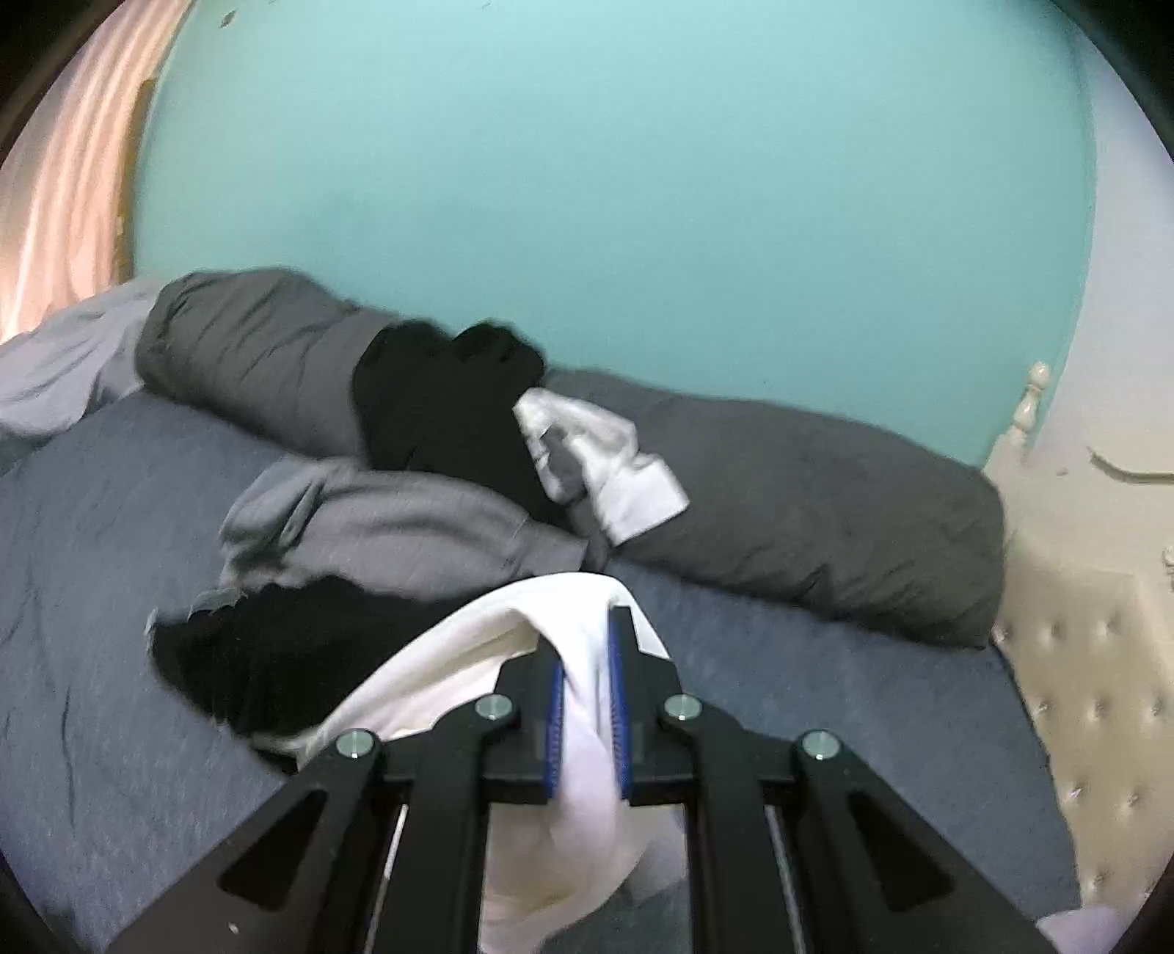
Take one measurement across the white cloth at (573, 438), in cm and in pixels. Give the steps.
Actual size ≈ 22.7 cm
Edge pixels: (533, 389), (648, 529)
Size in the image = sqrt((648 - 533)^2 + (529 - 389)^2) = 181 px
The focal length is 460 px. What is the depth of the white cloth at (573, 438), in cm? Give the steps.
Depth = focal length * actual size / size in the image = 460 * 22.7 / 181 = 57.7 cm
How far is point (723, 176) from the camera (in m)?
0.595
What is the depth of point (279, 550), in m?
0.401
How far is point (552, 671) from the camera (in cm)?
9.4
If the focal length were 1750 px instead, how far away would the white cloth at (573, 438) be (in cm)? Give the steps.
Depth = focal length * actual size / size in the image = 1750 * 22.7 / 181 = 219.5 cm
